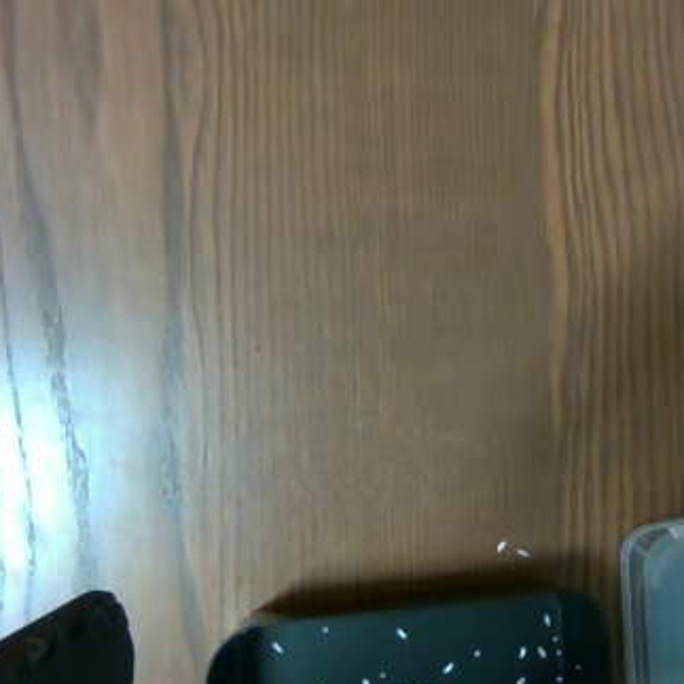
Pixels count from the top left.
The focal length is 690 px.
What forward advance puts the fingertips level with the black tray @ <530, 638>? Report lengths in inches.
7.7
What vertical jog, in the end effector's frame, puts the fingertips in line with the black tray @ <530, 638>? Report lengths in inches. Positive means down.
8.2
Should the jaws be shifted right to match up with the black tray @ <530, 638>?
yes
